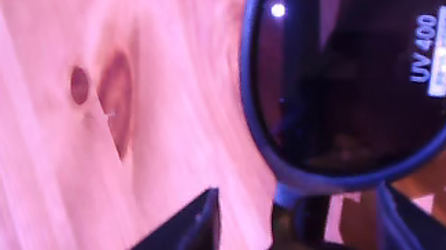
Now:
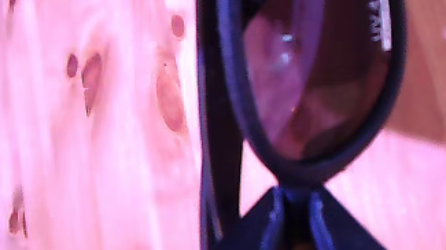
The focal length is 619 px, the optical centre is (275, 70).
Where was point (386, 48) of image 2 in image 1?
moved
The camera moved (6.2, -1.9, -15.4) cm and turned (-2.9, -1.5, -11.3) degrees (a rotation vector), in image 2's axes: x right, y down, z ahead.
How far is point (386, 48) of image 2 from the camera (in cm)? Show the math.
In image 1: it moved, so can't triangulate
Depth ≈ 12.4 cm
